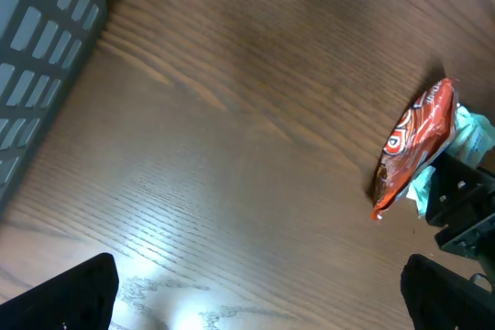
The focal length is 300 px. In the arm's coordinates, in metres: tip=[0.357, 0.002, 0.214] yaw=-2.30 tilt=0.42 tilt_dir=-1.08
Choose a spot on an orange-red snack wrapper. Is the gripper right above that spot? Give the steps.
Orange-red snack wrapper: pixel (424, 132)
Going straight down, the gripper lands at: (225, 183)
Offset right in the image ≈ 0.205 m
Offset up in the image ≈ 0.057 m
Image right, in the arm's axes = (cos(yaw), sin(yaw)) = (cos(-2.30), sin(-2.30)) = (-0.666, -0.746)
Image up, in the arm's axes = (-sin(yaw), cos(yaw)) = (0.746, -0.666)
Move = offset right × image right + offset up × image up = 0.205 × (-0.666, -0.746) + 0.057 × (0.746, -0.666) = (-0.094, -0.191) m
Goal = tip + move = (0.357, 0.002) + (-0.094, -0.191) = (0.263, -0.189) m
Length of the move = √((-0.094)² + (-0.191)²) = 0.213 m
Lined up (within 0.02 m)? 0.213 ≥ 0.02, so no
